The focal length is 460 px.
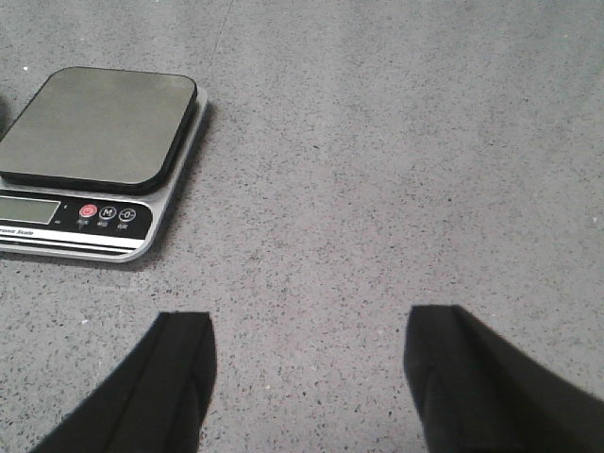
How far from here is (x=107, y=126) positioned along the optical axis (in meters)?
0.38

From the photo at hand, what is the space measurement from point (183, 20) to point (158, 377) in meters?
0.57

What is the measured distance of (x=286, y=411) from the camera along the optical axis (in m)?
0.27

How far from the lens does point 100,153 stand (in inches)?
14.27

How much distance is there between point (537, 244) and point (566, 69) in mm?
269

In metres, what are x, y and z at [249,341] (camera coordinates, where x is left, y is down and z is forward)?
(0.032, 0.081, 0.302)

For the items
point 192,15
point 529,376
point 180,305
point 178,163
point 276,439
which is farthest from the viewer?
point 192,15

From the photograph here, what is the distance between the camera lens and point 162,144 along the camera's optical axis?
37.0 centimetres

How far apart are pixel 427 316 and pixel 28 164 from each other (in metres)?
0.35

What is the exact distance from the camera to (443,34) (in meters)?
0.56

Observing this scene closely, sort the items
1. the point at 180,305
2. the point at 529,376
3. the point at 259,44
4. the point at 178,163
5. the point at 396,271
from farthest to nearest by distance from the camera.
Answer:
the point at 259,44 > the point at 178,163 > the point at 396,271 > the point at 180,305 > the point at 529,376

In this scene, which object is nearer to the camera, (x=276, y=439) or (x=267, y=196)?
(x=276, y=439)

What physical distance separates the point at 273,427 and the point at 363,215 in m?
0.17

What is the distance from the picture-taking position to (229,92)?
0.48m

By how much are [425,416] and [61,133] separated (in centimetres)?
36.9

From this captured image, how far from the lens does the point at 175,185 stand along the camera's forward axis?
367 mm

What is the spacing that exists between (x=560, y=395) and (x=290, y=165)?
348mm

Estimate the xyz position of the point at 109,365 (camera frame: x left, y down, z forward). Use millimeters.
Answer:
(118, 93, 290)

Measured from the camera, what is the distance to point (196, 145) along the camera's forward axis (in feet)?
1.39

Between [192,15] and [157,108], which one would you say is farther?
[192,15]

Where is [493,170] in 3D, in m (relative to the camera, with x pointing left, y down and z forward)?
(-0.170, -0.040, 0.410)

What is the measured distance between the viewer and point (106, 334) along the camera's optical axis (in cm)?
30.3

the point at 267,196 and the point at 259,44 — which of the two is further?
the point at 259,44
